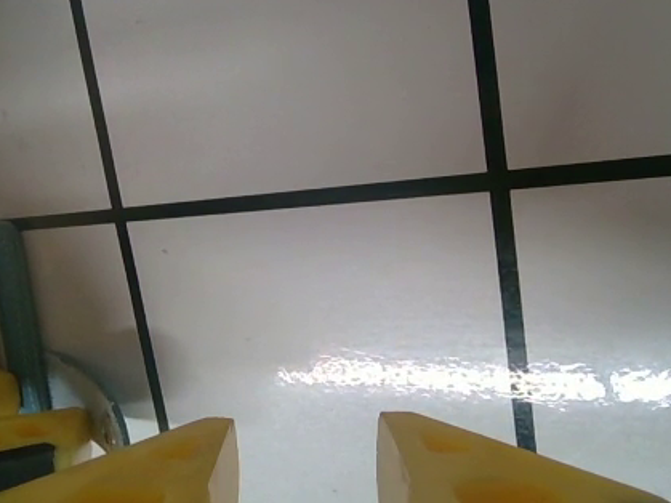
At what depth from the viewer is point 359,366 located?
6.02 inches

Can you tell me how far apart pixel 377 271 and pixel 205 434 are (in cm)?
7.0

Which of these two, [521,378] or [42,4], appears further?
[42,4]

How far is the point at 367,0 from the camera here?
129 millimetres

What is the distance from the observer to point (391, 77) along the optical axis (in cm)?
13.1

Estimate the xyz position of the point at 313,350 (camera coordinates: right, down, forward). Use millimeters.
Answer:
(-6, 24, 156)

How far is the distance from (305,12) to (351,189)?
40mm

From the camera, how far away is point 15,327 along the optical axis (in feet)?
0.617

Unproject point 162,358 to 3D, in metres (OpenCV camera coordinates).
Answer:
(-0.048, 0.030, 0.176)

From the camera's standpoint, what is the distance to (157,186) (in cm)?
16.1

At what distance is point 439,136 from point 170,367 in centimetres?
9.8

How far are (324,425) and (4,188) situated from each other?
0.117 meters

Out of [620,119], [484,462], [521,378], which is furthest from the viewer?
[521,378]

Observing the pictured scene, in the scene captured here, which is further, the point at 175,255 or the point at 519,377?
the point at 175,255

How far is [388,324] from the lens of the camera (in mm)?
147

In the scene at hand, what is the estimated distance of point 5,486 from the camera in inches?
5.07

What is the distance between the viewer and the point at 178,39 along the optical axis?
0.147 meters

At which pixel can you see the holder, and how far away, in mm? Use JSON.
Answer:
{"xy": [5, 289], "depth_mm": 185}
